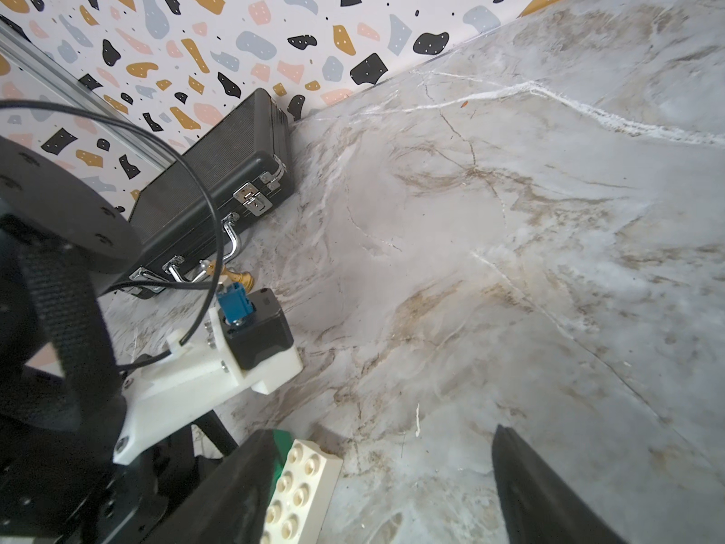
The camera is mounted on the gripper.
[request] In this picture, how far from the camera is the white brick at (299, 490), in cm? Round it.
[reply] 19 centimetres
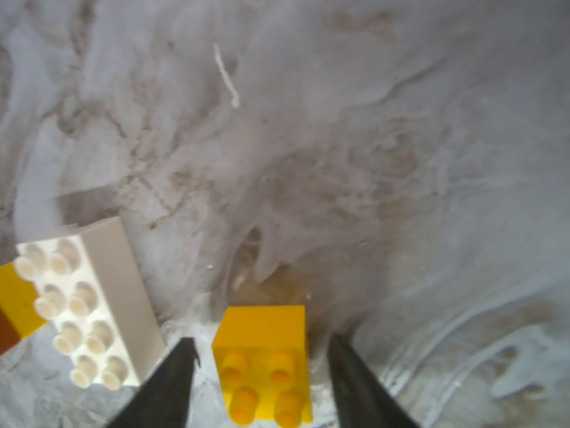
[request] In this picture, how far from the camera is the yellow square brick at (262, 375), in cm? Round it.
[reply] 8 centimetres
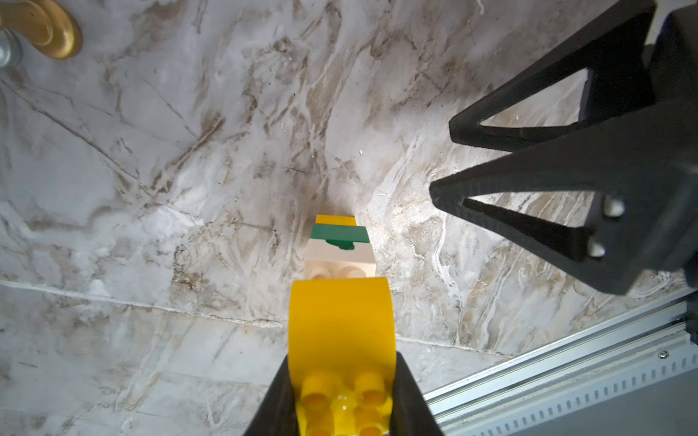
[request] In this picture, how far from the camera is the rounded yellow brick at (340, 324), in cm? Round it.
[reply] 7 centimetres
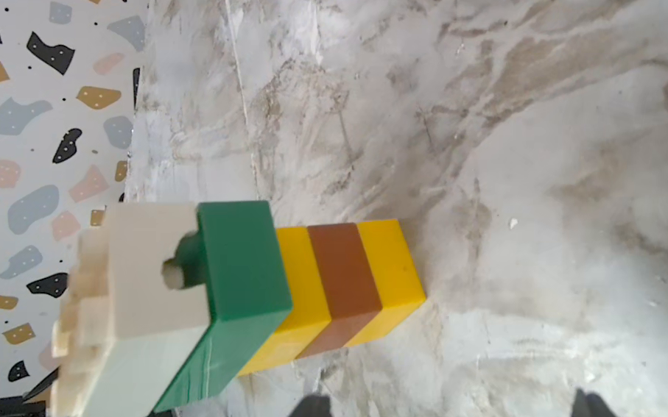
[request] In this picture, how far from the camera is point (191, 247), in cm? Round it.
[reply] 14 centimetres
